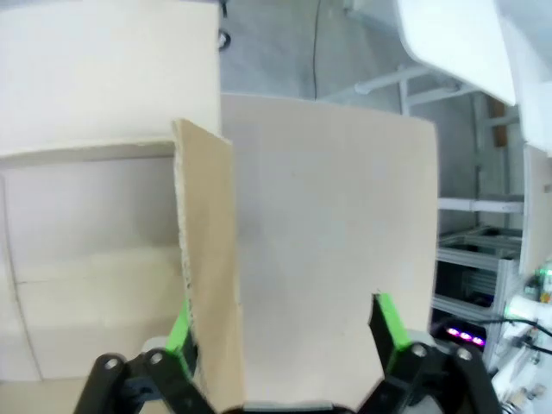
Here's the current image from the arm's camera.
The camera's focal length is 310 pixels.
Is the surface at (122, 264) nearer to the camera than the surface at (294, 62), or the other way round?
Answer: the surface at (122, 264)
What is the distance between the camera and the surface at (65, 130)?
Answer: 18.6 centimetres
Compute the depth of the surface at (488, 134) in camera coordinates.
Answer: 189.4 centimetres
